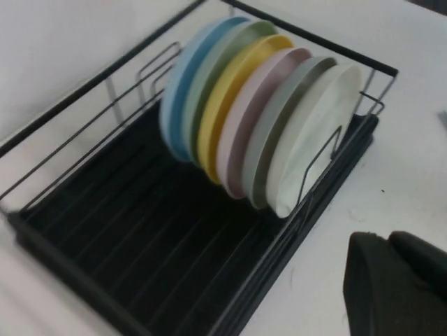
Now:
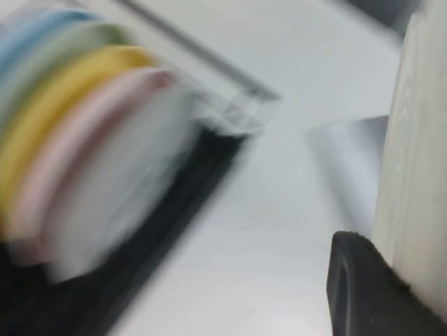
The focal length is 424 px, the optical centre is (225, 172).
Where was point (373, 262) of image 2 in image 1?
on the gripper
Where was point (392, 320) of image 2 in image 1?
on the gripper
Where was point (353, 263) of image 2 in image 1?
on the gripper
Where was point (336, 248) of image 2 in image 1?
on the gripper
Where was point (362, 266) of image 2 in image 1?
on the gripper
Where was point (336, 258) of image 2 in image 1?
on the gripper
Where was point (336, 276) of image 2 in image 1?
on the gripper
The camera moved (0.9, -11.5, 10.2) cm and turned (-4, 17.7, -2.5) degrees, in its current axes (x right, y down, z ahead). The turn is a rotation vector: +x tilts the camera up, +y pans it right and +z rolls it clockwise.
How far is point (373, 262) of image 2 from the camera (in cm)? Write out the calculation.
Same point in image 1: it moves with the camera, so can't triangulate
Estimated depth ≈ 9.3 cm
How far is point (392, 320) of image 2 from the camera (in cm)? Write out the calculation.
Same point in image 1: it moves with the camera, so can't triangulate
Estimated depth ≈ 6.9 cm
